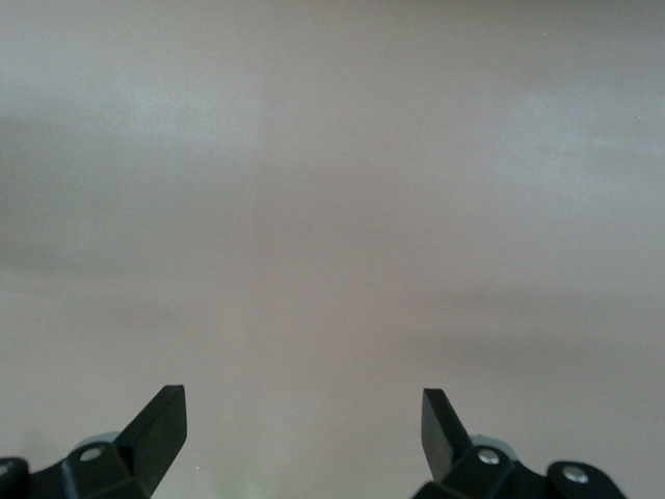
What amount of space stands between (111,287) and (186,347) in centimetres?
14.3

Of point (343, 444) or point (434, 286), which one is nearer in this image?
point (434, 286)

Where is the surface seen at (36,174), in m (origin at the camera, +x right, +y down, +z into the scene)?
(-0.429, -0.111, 0.573)

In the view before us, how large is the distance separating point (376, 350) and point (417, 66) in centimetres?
40.6

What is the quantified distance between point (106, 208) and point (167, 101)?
0.584ft

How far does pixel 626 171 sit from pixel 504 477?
23.77 inches

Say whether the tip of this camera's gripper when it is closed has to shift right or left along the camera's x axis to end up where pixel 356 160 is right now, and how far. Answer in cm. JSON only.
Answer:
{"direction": "right", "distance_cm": 4.1}

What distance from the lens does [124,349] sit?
613 millimetres

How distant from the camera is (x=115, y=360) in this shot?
24.27 inches

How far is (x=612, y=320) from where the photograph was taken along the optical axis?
0.586m

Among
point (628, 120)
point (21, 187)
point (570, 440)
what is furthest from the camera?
point (570, 440)

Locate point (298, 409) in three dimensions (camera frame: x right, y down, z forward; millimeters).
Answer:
(-56, 245, 622)

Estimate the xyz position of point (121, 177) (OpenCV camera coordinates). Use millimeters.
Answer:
(-306, -106, 571)

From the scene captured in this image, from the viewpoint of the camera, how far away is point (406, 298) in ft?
1.931

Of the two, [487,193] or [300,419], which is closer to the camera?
[487,193]

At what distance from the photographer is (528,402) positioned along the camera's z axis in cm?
61.0

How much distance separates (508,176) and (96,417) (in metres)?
0.726

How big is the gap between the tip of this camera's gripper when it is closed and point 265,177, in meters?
0.442

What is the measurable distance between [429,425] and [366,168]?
45.6cm

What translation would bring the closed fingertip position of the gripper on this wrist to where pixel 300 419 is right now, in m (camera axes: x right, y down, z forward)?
(-0.043, 0.202, 0.460)

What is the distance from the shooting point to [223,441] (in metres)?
0.634

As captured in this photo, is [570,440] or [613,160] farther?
[570,440]

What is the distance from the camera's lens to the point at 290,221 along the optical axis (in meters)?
0.575

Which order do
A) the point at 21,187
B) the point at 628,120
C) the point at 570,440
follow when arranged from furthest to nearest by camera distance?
1. the point at 570,440
2. the point at 21,187
3. the point at 628,120

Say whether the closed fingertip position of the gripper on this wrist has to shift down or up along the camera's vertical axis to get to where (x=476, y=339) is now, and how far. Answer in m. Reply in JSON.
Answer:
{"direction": "down", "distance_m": 0.071}

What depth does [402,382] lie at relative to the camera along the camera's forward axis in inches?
24.01

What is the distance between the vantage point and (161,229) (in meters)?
0.581
